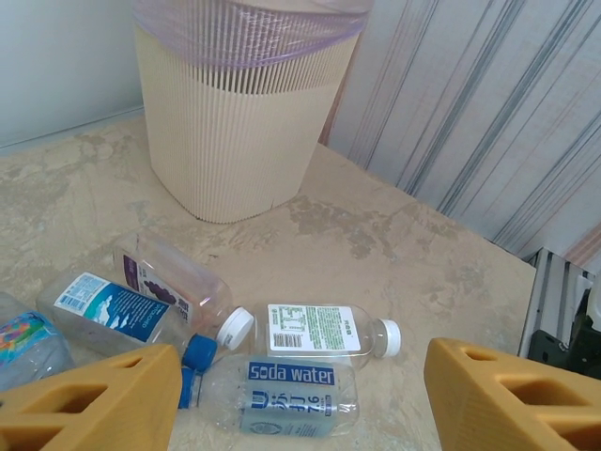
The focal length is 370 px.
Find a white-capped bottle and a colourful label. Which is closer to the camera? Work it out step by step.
White-capped bottle: pixel (329, 333), depth ≈ 37.5 cm
Colourful label: pixel (132, 314), depth ≈ 32.3 cm
Compare the depths: 32.3 < 37.5
Closer to the camera: colourful label
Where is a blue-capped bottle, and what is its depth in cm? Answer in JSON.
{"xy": [249, 394], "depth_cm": 29.7}
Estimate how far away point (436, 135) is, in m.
0.669
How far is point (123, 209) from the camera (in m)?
0.488
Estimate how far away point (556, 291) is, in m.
0.569
